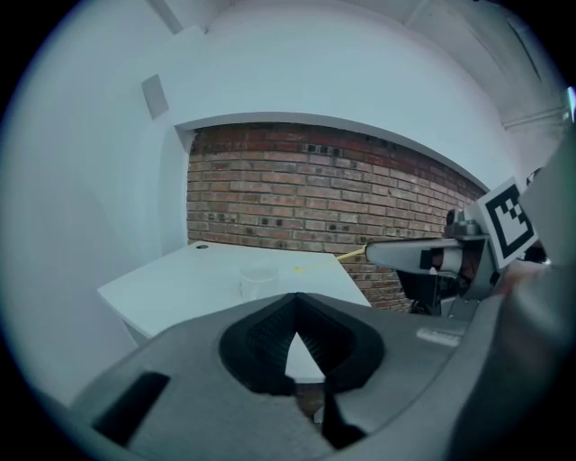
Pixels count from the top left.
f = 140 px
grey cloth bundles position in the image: no grey cloth bundles in this image
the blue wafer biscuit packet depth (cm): no blue wafer biscuit packet in view
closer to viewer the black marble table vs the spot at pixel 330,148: not found
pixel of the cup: 256,281
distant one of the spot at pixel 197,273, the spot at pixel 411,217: spot at pixel 411,217
